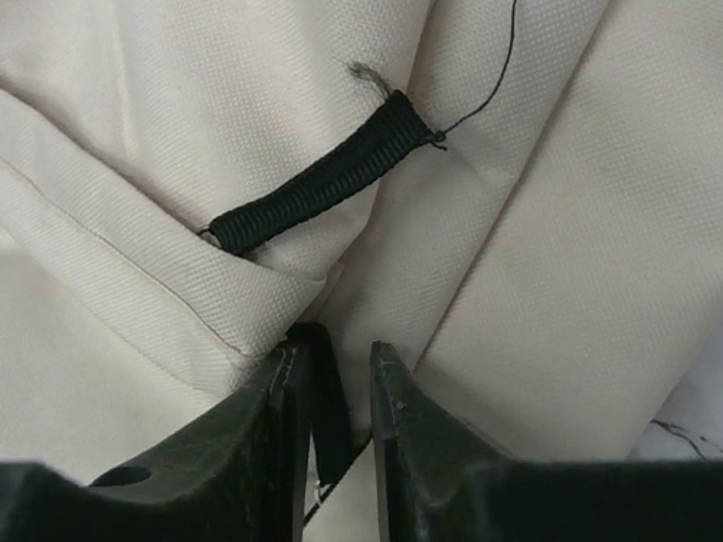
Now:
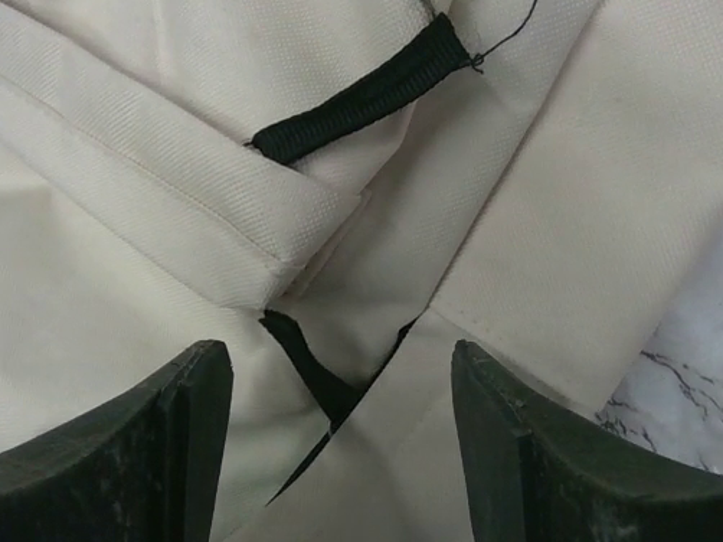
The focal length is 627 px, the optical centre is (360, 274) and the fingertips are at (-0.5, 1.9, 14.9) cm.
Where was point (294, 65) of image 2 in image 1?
[251, 144]
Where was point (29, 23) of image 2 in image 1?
[4, 97]
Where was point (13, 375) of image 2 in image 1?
[10, 443]
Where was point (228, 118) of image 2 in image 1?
[187, 201]
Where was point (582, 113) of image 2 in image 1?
[565, 183]
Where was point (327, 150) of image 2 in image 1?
[286, 236]
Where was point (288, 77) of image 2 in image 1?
[246, 157]
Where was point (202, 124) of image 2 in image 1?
[159, 210]
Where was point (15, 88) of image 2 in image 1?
out of view
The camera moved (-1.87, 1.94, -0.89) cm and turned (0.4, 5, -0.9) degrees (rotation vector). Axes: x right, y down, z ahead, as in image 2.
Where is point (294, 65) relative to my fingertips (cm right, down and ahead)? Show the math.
Same point in image 1: (251, 144)
Lens distortion: small
Without the rotation = (251, 144) rotated by (-0.4, -5, 0.9) degrees = (196, 144)
Parallax in x = 196 - 294 = -98 px
Pixels from centre = 196 - 360 = -164 px
Depth = (focal length * move right - pixels from centre * move ahead) / parallax = (627 * (-1.87) - (-164) * (-0.89)) / (-98) = (-1172.49 - 145.96) / (-98) = -1318.45 / (-98) = 13.5 cm
Right of the camera = (x - centre x) * depth / focal length = (294 - 360) * 13.5 / 627 = -1.4 cm
Down from the camera = (y - centre y) * depth / focal length = (65 - 274) * 13.5 / 627 = -4.5 cm
Offset = (right, down, depth) - fingertips = (-1.4, -4.5, 13.5) - (-0.5, 1.9, 14.9) = (-0.9, -6.4, -1.4) cm
Between the fingers? no
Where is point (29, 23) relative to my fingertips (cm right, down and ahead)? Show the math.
Same point in image 1: (4, 97)
Lens distortion: small
Without the rotation = (4, 97) rotated by (-0.4, -5, 0.9) degrees = (-68, 86)
Parallax in x = -68 - 29 = -97 px
Pixels from centre = -68 - 360 = -428 px
Depth = (focal length * move right - pixels from centre * move ahead) / parallax = (627 * (-1.87) - (-428) * (-0.89)) / (-97) = (-1172.49 - 380.92) / (-97) = -1553.41 / (-97) = 16.0 cm
Right of the camera ≈ -8.6 cm
Down from the camera ≈ -6.5 cm
Offset = (right, down, depth) - fingertips = (-8.6, -6.5, 16.0) - (-0.5, 1.9, 14.9) = (-8.1, -8.4, 1.1) cm
Between the fingers? no
